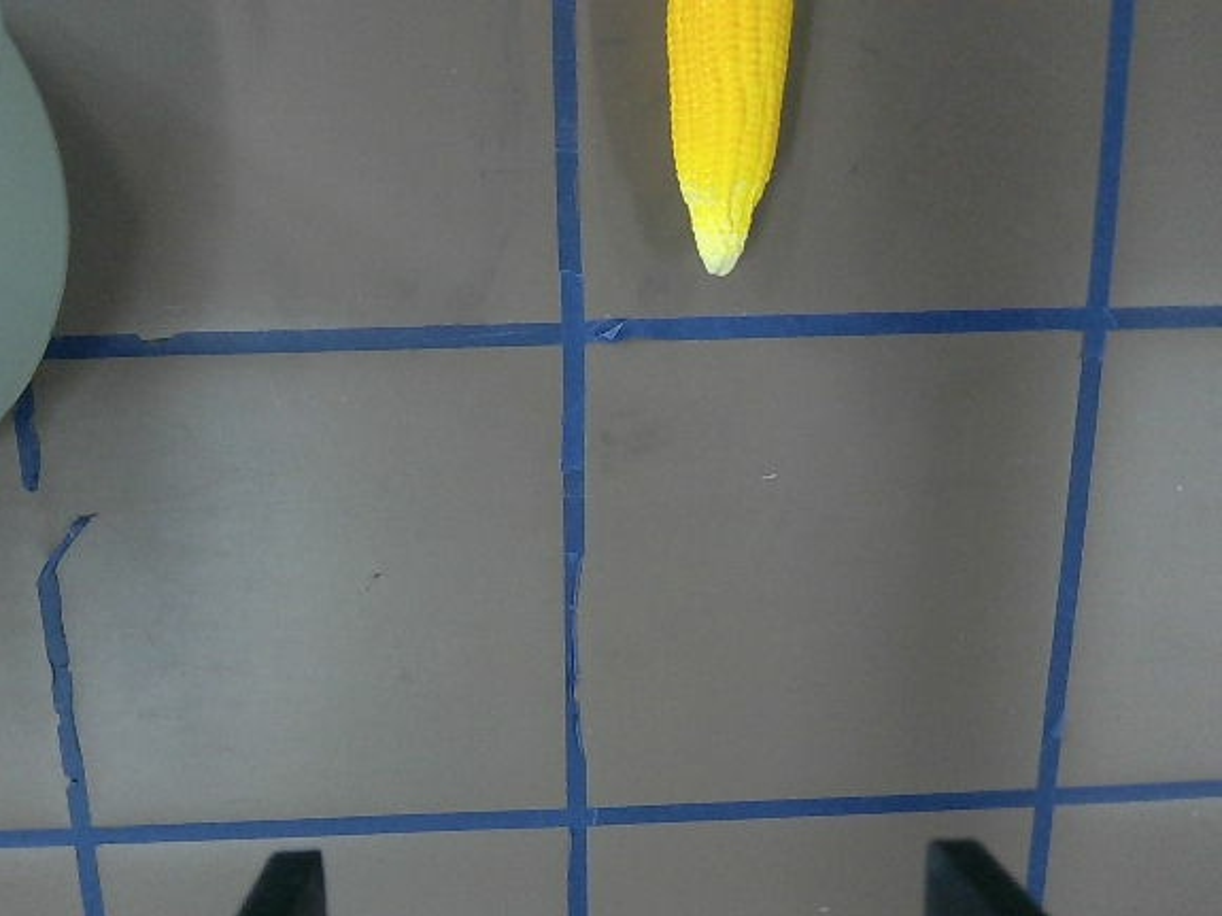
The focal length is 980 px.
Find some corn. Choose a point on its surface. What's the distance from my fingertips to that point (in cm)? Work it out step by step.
Where the fingertips would meet: pixel (621, 872), depth ≈ 16.0 cm
Corn: pixel (727, 43), depth ≈ 36.9 cm
Ahead = object depth − fingertip depth = 36.9 − 16.0 = 20.9 cm
Right of the fingertips ≈ 5.4 cm
Down from the fingertips ≈ -23.3 cm
Distance = √(ahead² + right² + down²) = √(20.9² + 5.4² + (-23.3)²) = 31.8 cm
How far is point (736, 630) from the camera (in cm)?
47.1
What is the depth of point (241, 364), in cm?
43.3
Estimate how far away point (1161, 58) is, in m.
0.416
